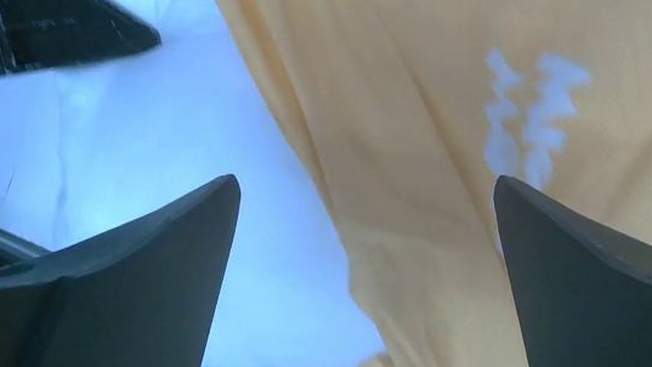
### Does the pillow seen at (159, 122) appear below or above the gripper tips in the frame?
The pillow seen at (159, 122) appears above the gripper tips in the frame.

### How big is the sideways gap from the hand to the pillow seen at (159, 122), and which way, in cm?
Best guess: 11.8 centimeters to the left.

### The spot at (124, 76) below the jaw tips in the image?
No.

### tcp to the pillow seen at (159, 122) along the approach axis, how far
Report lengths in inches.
Approx. 3.7 inches.

